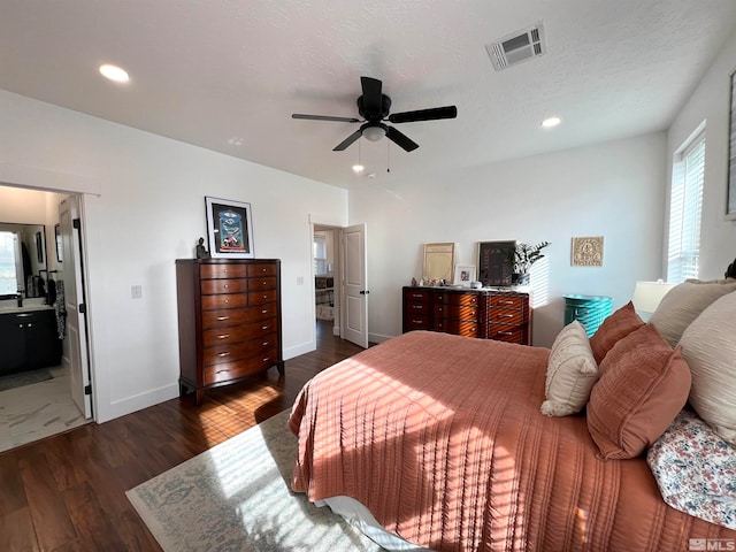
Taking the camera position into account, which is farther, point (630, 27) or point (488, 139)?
point (488, 139)

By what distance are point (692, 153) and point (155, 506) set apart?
15.7 feet

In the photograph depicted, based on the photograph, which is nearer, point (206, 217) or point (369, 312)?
point (206, 217)

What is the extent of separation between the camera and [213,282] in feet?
9.56

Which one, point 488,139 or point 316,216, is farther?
point 316,216

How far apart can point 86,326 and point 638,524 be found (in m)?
3.76

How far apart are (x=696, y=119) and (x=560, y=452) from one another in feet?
9.26

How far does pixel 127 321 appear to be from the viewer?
2816 mm

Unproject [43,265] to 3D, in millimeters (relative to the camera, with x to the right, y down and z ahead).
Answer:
(-4454, -150, 4035)

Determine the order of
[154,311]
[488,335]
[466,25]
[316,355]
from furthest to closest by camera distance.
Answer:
[316,355]
[488,335]
[154,311]
[466,25]

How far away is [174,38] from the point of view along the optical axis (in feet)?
5.49

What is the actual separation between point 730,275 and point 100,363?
4.48m

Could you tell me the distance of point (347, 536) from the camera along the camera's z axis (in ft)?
5.08

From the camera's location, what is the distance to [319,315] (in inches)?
297

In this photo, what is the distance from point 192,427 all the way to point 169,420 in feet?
0.99

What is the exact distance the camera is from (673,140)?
9.21ft

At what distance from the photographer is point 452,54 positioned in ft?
6.02

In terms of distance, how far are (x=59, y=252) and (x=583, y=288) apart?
6454 mm

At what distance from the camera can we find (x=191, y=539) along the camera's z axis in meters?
1.52

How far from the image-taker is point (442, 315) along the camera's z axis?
401 centimetres

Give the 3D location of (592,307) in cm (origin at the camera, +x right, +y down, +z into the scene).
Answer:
(242, 34, 317)

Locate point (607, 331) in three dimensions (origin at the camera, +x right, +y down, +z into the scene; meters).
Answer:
(1.38, 0.32, 1.69)

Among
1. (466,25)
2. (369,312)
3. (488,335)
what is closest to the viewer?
(466,25)
